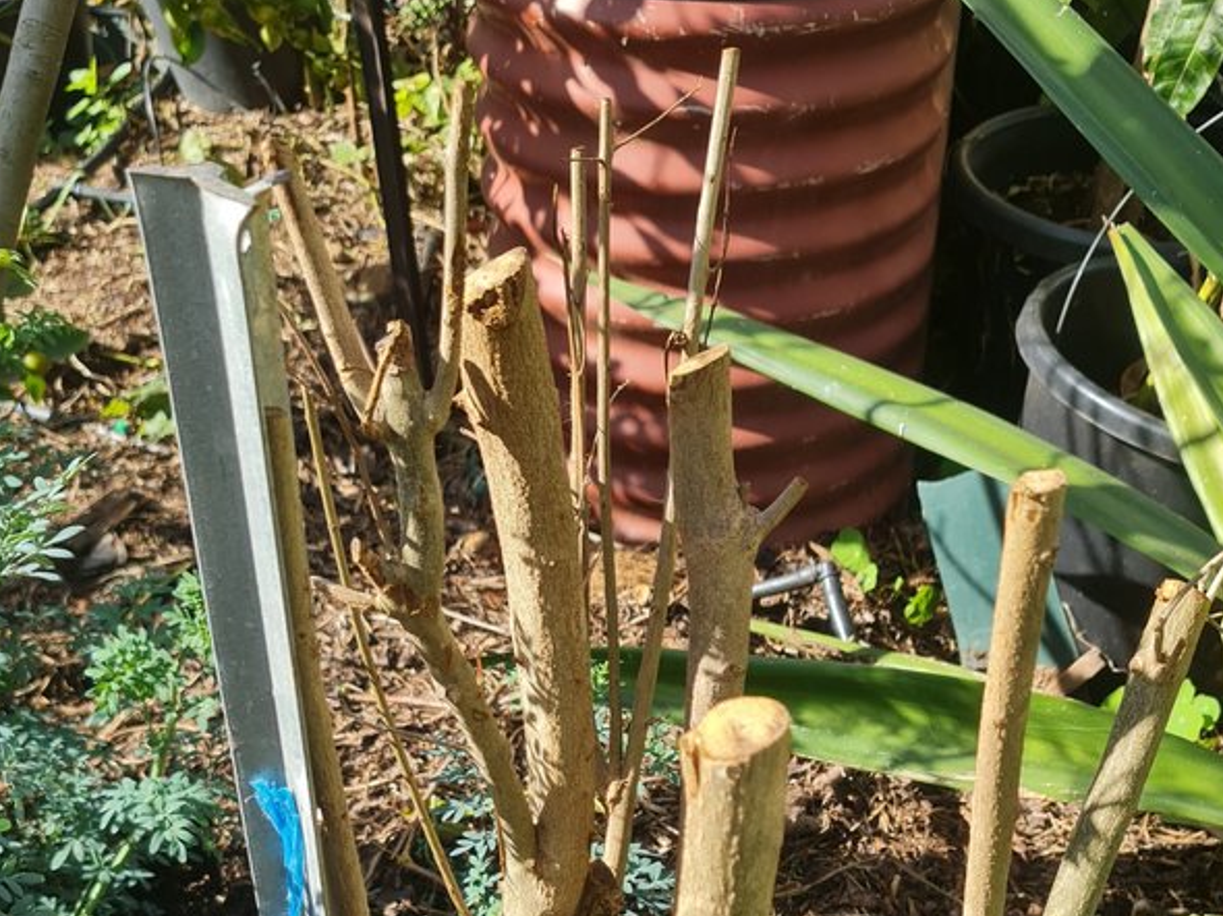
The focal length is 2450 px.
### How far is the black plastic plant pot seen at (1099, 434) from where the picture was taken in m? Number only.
1.84

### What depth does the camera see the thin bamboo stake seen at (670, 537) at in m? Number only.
1.17

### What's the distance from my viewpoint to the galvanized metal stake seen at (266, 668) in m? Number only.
1.08

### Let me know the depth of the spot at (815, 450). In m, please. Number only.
2.12

